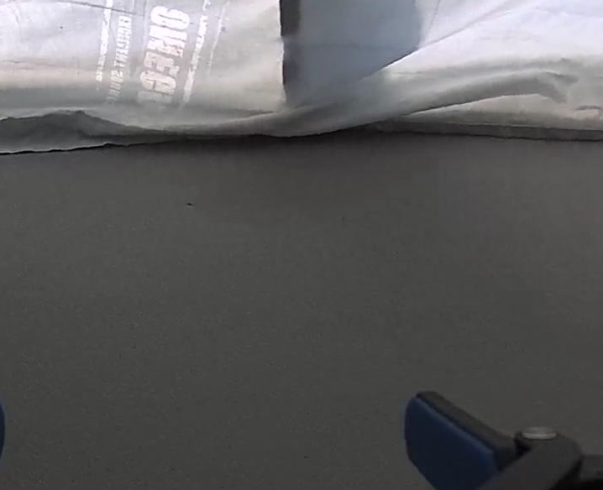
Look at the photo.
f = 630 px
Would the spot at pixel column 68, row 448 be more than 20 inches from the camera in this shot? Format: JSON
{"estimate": false}
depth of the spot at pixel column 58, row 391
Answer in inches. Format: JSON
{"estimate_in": 12.1}
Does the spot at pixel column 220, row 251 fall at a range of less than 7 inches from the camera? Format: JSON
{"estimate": false}
